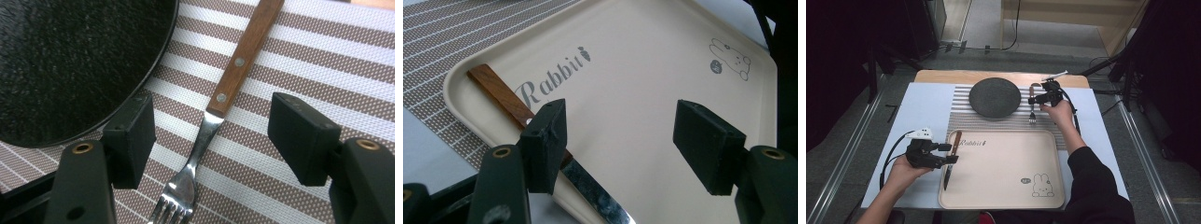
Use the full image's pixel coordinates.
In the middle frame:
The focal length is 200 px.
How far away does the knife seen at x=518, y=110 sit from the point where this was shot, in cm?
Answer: About 14.2cm.
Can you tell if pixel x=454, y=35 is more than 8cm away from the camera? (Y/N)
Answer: Y.
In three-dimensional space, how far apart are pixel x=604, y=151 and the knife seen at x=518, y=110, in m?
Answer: About 0.071m.
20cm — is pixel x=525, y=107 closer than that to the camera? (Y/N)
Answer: Y.
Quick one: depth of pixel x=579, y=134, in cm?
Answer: About 16.1cm.
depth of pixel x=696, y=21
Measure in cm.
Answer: About 33.3cm.
